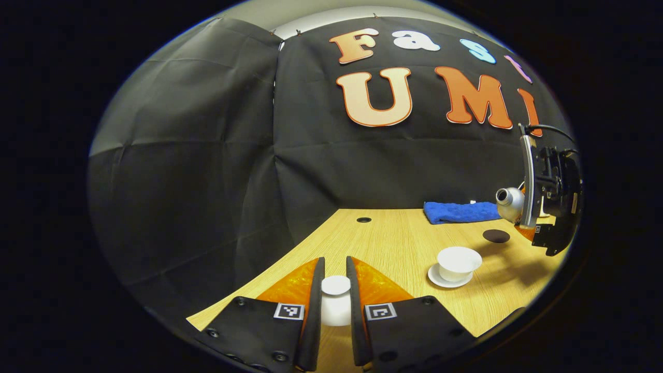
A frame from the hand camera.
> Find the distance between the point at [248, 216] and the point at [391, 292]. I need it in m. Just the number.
0.568
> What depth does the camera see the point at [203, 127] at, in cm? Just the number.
35.0
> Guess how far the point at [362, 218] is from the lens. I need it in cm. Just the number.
64.3
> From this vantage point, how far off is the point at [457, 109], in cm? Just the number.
44.3
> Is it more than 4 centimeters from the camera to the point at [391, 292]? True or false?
True
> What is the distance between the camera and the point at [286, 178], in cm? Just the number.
72.6
